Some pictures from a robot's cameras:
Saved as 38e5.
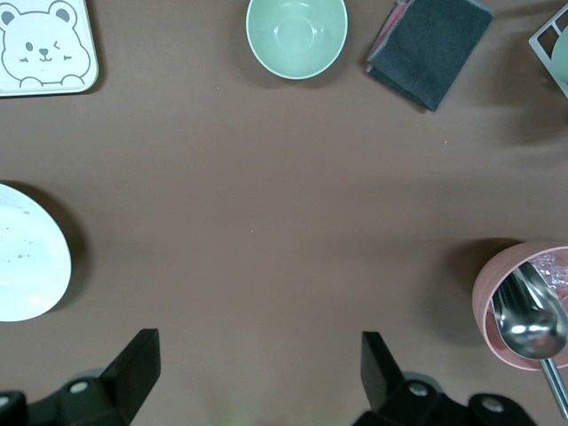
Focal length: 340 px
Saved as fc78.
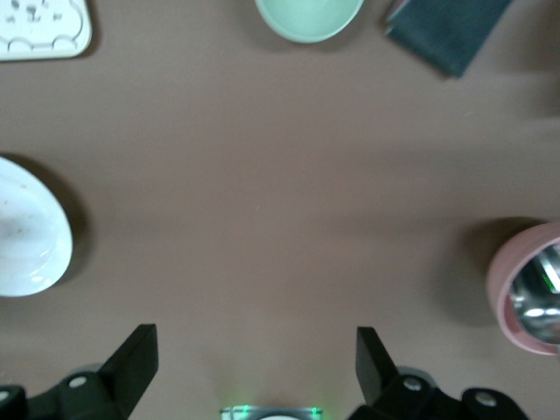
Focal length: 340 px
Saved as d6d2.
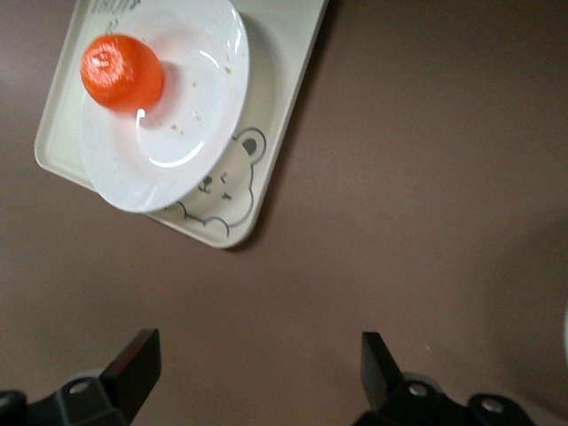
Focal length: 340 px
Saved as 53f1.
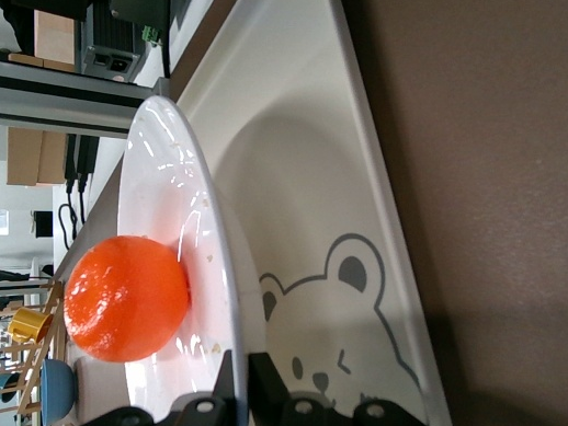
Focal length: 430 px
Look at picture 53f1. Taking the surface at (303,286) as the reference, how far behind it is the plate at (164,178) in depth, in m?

My estimate is 0.044 m.

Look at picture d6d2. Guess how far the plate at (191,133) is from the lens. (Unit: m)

It's about 0.337 m away.

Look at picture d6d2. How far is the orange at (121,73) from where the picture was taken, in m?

Close to 0.321 m.

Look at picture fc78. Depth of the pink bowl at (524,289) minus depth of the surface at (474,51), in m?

Just about 0.080 m.

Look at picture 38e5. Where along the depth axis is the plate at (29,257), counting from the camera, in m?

Roughly 0.536 m.

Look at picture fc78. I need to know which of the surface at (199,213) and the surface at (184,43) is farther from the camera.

The surface at (199,213) lies farther out.

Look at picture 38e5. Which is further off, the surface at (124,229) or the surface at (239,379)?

The surface at (239,379) is deeper.

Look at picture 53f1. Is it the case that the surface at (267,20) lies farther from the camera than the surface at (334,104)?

Yes.

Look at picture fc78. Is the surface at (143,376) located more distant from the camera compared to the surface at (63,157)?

No.

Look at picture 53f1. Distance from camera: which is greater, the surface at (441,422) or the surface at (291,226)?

Farther: the surface at (291,226)

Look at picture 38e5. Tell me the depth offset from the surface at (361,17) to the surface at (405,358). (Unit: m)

Roughly 0.157 m farther from the camera.

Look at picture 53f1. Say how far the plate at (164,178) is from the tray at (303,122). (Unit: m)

~0.092 m

